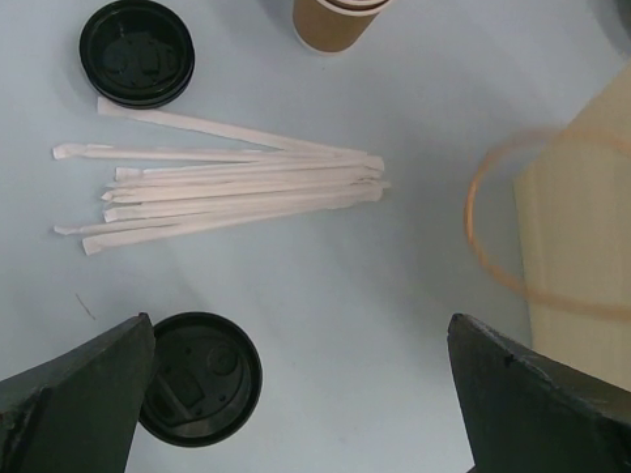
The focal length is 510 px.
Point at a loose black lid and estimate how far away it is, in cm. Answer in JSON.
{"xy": [137, 52], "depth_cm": 43.5}
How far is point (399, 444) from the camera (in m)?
0.454
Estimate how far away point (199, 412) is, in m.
0.327
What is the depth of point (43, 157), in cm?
42.1
